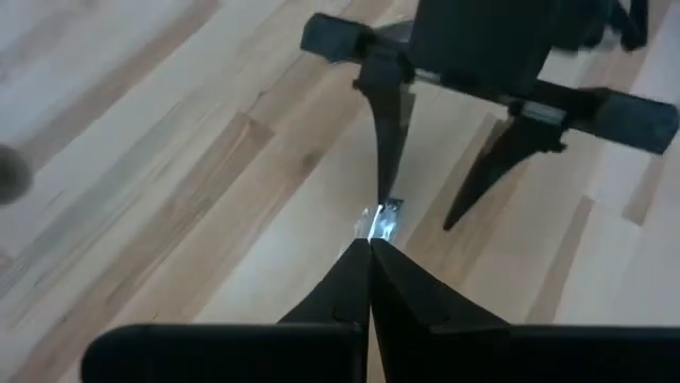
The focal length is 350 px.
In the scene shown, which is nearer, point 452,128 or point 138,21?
point 452,128

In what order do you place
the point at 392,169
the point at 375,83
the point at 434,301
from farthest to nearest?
the point at 392,169 > the point at 375,83 > the point at 434,301

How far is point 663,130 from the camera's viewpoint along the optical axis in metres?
0.14

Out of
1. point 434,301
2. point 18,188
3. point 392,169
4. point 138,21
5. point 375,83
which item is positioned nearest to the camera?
point 434,301

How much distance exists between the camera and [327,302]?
0.06 metres

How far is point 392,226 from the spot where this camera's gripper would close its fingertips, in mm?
138

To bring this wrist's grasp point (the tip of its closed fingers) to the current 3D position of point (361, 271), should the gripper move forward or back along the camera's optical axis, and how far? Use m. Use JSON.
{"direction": "back", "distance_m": 0.030}

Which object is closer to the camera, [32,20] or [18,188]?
[18,188]

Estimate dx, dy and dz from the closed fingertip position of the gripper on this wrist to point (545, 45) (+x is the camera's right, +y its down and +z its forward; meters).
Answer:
(0.059, -0.070, 0.006)

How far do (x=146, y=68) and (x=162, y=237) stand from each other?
0.16 meters

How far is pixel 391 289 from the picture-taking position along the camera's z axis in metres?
0.08

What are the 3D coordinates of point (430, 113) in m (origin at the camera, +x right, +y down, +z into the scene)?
(0.073, -0.067, 0.283)

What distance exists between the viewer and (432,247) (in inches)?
9.49

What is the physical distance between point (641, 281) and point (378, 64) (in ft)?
0.76

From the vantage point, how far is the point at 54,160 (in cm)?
26.6

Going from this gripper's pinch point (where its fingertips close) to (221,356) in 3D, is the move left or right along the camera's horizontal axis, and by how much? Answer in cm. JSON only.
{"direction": "left", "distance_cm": 2.2}

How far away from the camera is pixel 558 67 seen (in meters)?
0.30

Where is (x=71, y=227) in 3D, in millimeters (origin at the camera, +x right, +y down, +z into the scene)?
(-195, 23, 246)

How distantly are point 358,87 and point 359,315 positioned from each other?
151 mm

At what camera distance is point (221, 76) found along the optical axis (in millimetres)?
297

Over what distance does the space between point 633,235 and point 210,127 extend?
328 millimetres

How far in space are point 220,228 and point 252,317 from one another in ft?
0.22

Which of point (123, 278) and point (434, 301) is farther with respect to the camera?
point (123, 278)

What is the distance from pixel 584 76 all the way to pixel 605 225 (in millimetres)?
137

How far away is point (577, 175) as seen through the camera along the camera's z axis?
26.2 centimetres

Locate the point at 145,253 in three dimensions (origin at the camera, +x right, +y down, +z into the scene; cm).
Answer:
(-13.8, 4.1, 23.9)

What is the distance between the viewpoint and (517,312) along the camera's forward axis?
225 millimetres
